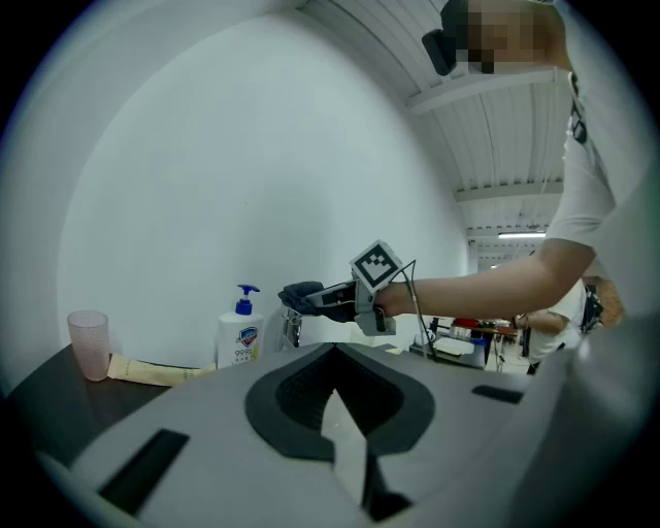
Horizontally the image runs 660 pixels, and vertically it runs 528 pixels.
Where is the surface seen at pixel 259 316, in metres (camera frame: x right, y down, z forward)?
(-0.145, 0.104, 0.288)

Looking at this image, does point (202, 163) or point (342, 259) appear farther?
point (342, 259)

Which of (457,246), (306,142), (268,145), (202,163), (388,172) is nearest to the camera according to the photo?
(202,163)

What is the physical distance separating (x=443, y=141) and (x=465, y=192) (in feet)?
3.91

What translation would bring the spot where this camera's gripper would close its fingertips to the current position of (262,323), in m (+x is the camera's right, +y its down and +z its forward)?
(-0.148, 0.066, 0.180)

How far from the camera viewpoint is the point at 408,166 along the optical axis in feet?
2.94

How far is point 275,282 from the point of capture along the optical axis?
1.213 feet

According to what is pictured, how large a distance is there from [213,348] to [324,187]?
0.52 metres

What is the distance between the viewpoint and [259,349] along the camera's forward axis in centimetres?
28.6

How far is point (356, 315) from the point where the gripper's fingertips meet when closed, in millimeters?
177

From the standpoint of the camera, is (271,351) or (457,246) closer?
(271,351)

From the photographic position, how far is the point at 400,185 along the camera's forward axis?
2.604ft

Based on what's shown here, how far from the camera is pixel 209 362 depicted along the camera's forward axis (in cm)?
26.2

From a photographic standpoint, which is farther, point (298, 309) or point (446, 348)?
point (446, 348)

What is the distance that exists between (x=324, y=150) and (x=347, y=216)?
240 millimetres

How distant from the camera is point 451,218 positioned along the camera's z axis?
5.867ft

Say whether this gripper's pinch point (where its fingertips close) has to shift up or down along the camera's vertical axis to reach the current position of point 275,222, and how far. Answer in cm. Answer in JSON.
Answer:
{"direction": "up", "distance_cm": 15.8}

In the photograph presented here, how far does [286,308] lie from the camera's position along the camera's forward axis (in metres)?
0.32

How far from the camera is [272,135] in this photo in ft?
1.12

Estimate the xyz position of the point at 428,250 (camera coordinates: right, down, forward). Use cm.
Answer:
(73.9, -11.0, 107.5)

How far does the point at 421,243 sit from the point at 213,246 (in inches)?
43.44

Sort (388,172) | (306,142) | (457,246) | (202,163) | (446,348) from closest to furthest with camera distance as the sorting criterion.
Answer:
(202,163) < (306,142) < (388,172) < (446,348) < (457,246)

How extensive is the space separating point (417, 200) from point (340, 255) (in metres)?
0.82

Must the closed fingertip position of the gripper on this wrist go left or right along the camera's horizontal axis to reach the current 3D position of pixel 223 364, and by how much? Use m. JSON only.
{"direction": "left", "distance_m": 0.209}

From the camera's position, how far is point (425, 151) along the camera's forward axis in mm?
1227

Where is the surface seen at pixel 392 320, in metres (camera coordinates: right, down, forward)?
(0.115, 0.105, 0.273)

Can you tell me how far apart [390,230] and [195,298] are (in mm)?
750
